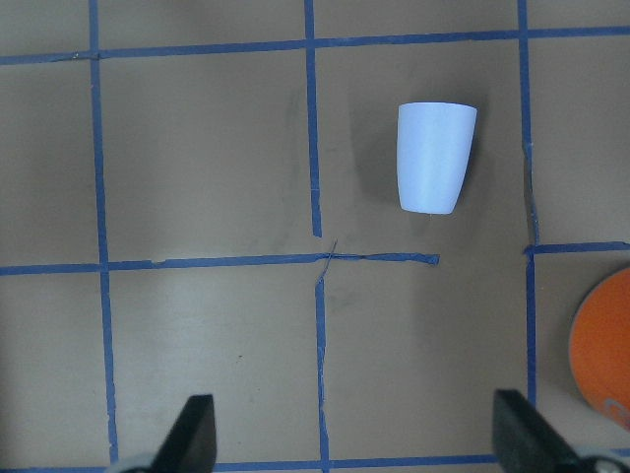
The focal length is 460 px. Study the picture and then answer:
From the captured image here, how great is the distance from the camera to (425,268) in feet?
1.688

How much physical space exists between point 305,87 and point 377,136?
0.097 meters

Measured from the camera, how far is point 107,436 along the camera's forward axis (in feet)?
1.733

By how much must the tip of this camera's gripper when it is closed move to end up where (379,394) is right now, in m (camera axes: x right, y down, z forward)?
(0.060, 0.120, 0.361)

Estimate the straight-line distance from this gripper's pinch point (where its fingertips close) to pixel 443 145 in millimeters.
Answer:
336

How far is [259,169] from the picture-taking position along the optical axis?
0.512m

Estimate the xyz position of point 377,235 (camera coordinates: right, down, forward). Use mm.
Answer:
(69, -4, 514)

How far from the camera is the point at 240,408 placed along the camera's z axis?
1.720 feet

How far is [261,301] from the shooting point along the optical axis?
51.8 cm

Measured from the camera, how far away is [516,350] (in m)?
0.517

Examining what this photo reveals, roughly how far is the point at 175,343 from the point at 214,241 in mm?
125

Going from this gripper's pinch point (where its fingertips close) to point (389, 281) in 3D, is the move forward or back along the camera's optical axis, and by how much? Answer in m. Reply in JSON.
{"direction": "forward", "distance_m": 0.355}

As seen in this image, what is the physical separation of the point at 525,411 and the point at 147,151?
1.575 feet

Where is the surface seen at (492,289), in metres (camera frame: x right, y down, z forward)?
(0.198, 0.057, 0.514)

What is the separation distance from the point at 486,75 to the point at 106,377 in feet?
1.798

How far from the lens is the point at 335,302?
51.7cm

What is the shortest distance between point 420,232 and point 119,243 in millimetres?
340

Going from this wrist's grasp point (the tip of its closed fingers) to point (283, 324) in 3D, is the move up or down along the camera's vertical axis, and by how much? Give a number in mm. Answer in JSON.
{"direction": "down", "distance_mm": 40}

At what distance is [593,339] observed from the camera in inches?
18.28

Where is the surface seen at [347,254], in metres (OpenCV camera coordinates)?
(0.036, 0.019, 0.514)

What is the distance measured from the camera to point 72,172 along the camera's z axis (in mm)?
515

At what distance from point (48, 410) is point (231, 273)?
26.8cm
